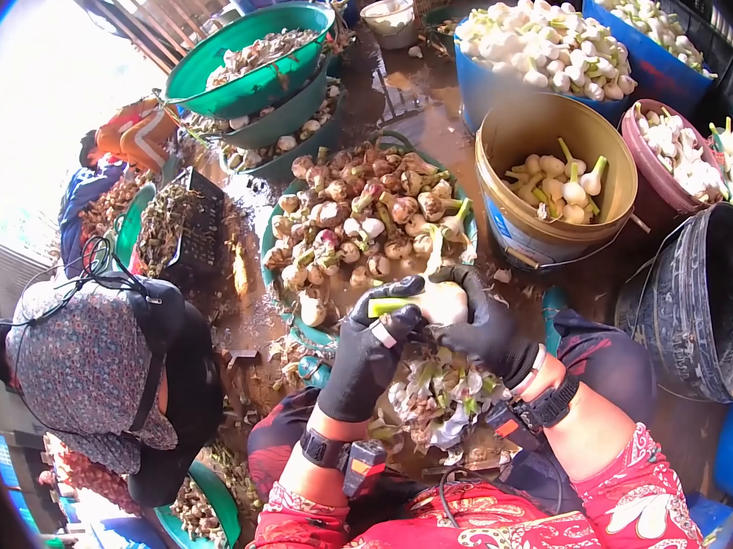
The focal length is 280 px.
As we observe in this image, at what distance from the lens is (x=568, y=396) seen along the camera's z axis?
0.199 m

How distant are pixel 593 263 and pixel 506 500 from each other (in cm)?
63.8

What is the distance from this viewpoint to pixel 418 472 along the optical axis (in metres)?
0.594

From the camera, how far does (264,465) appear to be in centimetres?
28.2

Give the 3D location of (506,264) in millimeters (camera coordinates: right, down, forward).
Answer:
(359, -28, 665)

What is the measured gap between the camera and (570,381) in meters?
0.206

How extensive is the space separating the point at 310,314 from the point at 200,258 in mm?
580

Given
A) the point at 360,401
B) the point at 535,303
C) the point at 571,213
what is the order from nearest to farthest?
the point at 360,401 < the point at 571,213 < the point at 535,303

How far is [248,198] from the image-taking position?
1.049 meters

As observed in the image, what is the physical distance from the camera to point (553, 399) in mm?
203

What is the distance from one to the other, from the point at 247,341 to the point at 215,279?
0.985 ft

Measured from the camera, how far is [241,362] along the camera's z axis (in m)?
0.828

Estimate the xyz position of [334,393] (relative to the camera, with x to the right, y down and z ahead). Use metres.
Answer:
(-0.032, 0.117, 0.261)

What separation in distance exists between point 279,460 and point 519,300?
2.064 ft

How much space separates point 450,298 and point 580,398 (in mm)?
171

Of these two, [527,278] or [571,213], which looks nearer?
[571,213]

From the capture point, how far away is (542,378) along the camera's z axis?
0.710 feet

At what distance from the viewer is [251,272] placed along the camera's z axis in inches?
36.45

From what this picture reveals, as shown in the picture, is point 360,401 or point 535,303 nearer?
point 360,401

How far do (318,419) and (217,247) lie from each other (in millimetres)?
959

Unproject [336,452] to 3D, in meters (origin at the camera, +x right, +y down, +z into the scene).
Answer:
(-0.034, 0.182, 0.247)

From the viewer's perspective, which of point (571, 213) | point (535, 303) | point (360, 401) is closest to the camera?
point (360, 401)
